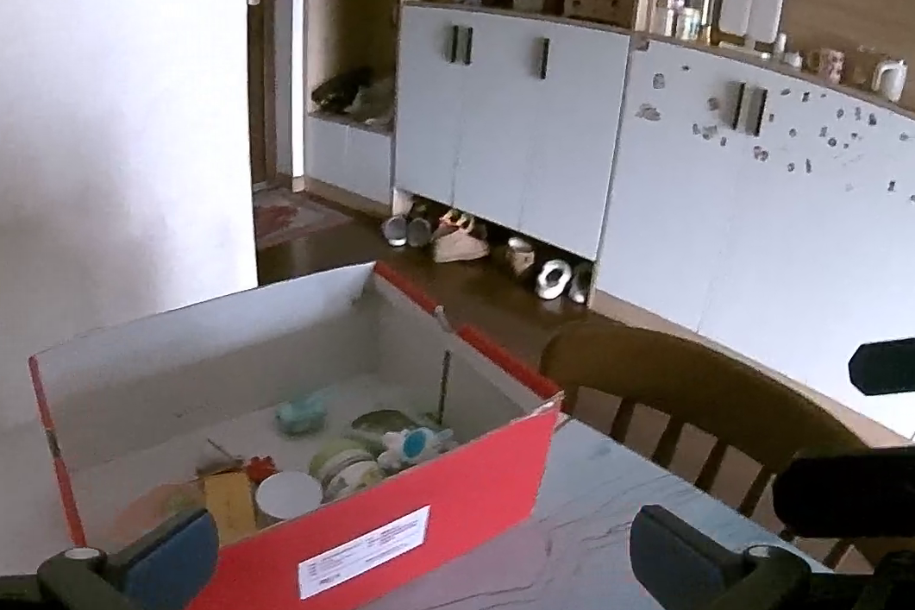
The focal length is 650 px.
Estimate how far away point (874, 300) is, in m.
1.53
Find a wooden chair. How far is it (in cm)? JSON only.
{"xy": [674, 405], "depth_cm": 60.4}
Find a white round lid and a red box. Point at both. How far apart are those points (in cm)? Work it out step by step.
White round lid: at (288, 495), depth ~ 34.5 cm
Red box: at (381, 543), depth ~ 33.2 cm
Gap across the image ~ 5.7 cm
Depth gap = 34.5 - 33.2 = 1.3 cm
Straight-line distance = sqrt(gap across the image**2 + depth gap**2) = sqrt(5.7**2 + 1.3**2) = 5.8 cm
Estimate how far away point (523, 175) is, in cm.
222.9
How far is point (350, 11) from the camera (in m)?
2.78
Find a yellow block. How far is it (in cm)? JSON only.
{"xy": [228, 506], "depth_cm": 37.8}
